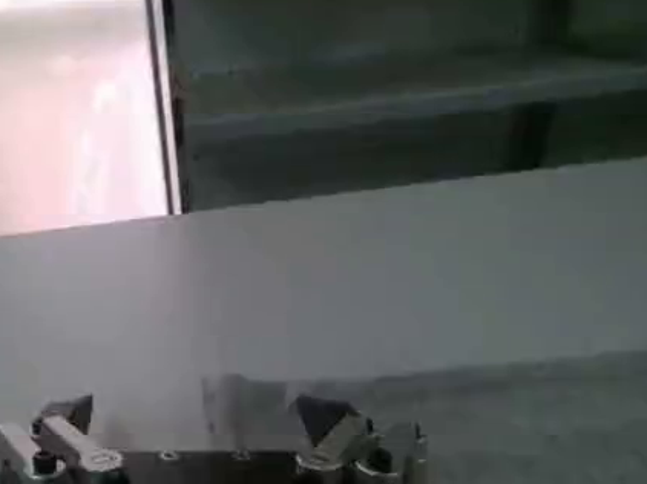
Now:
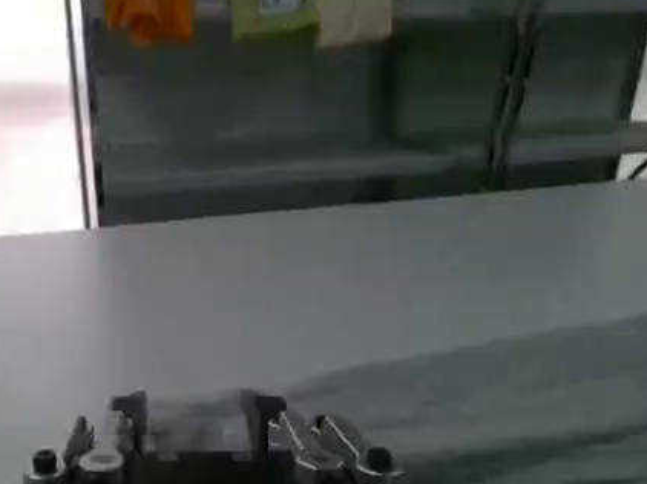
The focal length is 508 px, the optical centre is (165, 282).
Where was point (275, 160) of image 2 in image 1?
[404, 84]
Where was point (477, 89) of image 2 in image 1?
out of view
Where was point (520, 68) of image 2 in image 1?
out of view
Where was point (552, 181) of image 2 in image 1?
out of view
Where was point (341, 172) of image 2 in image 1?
[498, 97]
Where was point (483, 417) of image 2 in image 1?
out of view
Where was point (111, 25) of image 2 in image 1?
out of view
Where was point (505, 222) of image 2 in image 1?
out of view
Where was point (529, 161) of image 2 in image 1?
out of view
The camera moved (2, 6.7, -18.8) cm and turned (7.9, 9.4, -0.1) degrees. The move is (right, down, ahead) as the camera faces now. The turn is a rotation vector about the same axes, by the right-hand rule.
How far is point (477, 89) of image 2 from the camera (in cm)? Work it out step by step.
In image 1: out of view, so can't triangulate
Estimated depth ≈ 136.1 cm
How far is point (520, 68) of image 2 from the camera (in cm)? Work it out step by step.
In image 1: out of view, so can't triangulate
Estimated depth ≈ 112.2 cm
